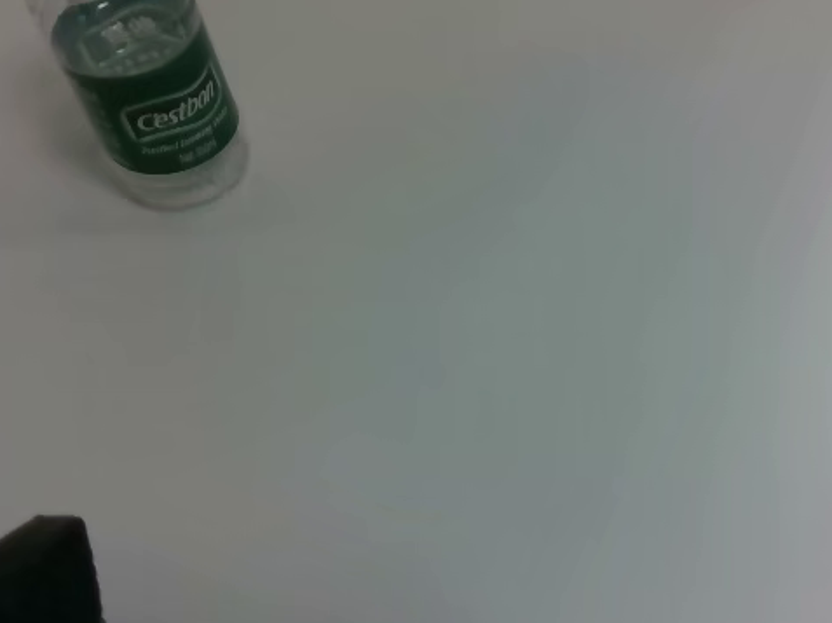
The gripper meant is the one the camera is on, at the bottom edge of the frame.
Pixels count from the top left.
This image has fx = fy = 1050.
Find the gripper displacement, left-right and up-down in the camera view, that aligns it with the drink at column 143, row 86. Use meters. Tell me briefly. That's 0.135 meters to the left and 0.015 meters up.
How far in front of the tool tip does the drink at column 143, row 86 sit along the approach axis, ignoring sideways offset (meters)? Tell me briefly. I'd say 0.285 meters.
